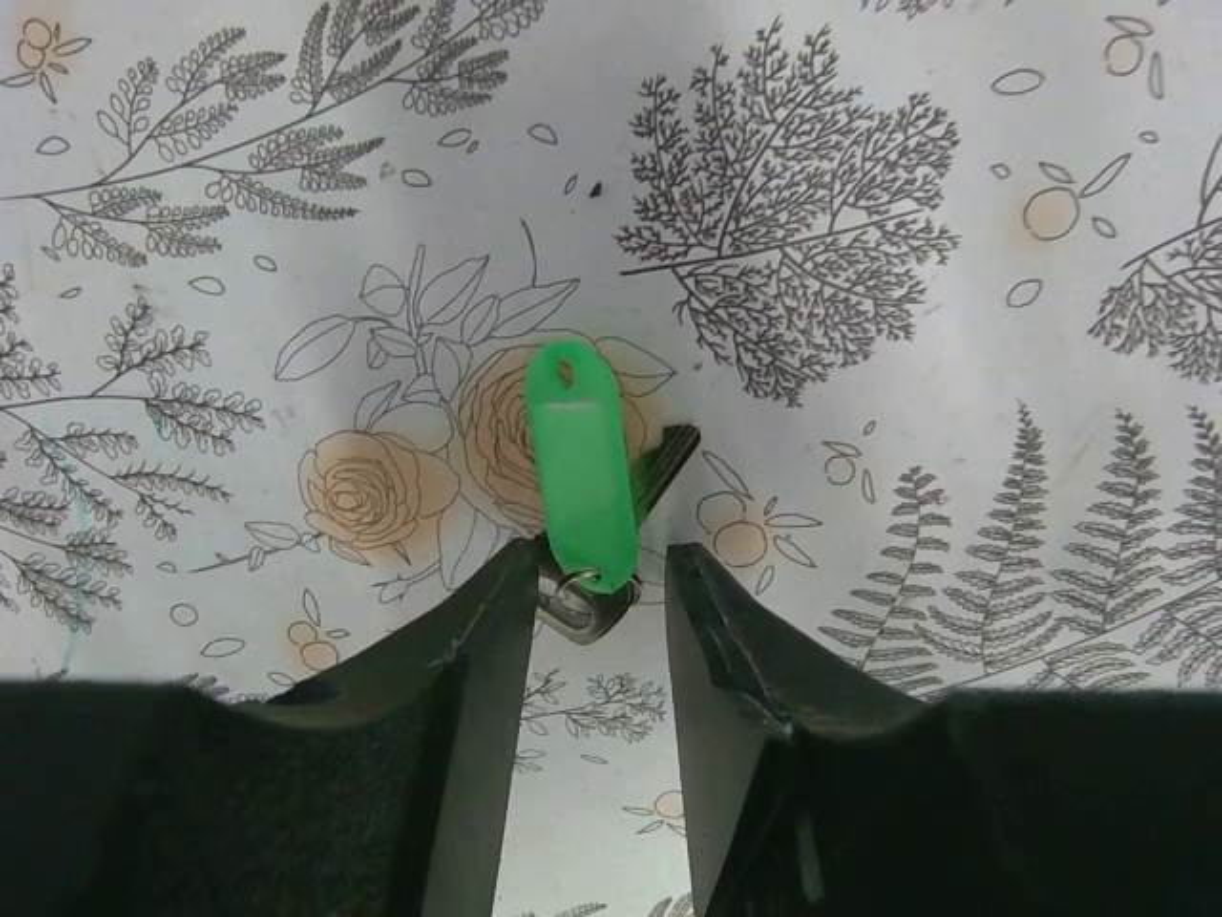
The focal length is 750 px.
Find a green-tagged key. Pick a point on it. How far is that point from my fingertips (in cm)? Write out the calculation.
Where the fingertips would meet: pixel (596, 561), depth ≈ 14.9 cm
Green-tagged key: pixel (575, 411), depth ≈ 13.4 cm
Ahead = object depth - fingertip depth = 13.4 - 14.9 = -1.5 cm
Right of the fingertips ≈ -0.3 cm
Down from the fingertips ≈ -2.9 cm
Total distance = √(ahead² + right² + down²) = √((-1.5)² + (-0.3)² + (-2.9)²) = 3.3 cm
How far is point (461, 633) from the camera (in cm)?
9.6
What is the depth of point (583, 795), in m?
0.172
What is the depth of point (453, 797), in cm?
7.7
